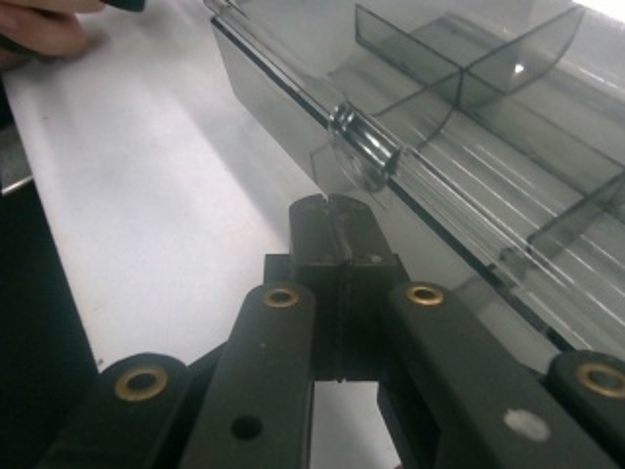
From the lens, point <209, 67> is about 20.5cm away.
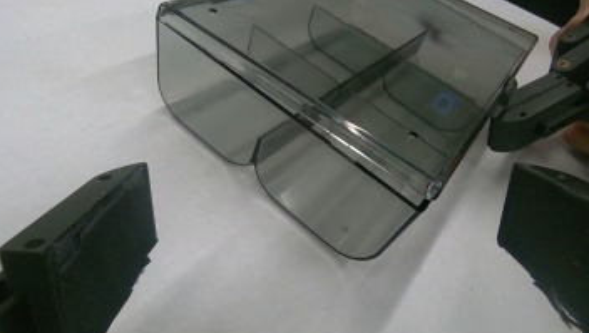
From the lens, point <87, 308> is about 6.4cm away.
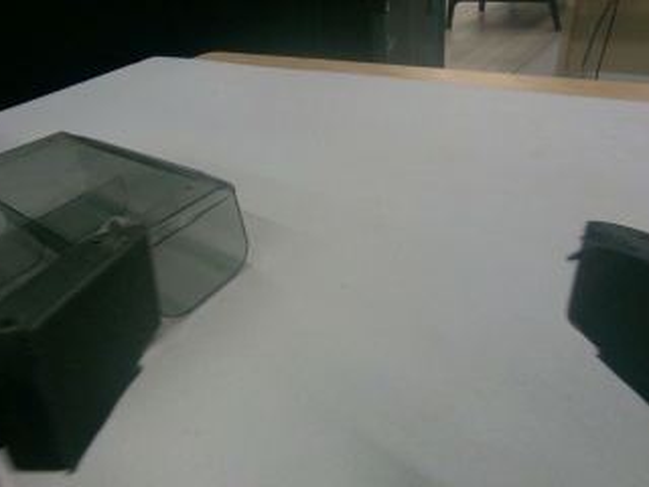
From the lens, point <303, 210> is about 28.2cm away.
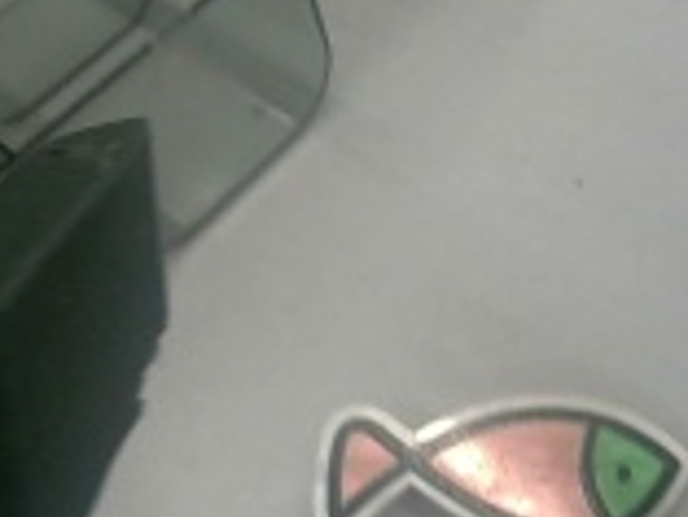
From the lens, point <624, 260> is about 16.9cm away.
